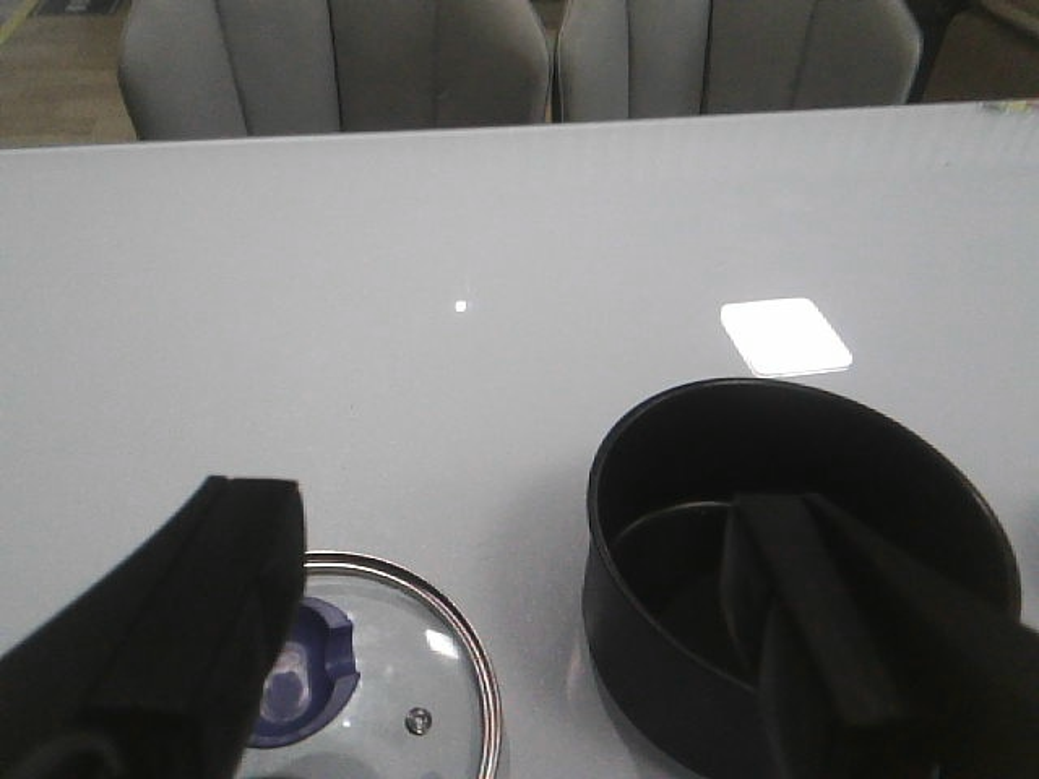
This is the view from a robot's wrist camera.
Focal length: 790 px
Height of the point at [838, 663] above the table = 272 millimetres
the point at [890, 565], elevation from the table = 275 millimetres
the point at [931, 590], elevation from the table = 277 millimetres
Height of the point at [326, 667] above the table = 52 millimetres
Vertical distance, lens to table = 345 millimetres
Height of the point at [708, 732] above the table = 44 millimetres
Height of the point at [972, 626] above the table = 280 millimetres
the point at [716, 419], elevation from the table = 67 millimetres
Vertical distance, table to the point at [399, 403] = 0 millimetres
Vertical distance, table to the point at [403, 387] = 0 millimetres
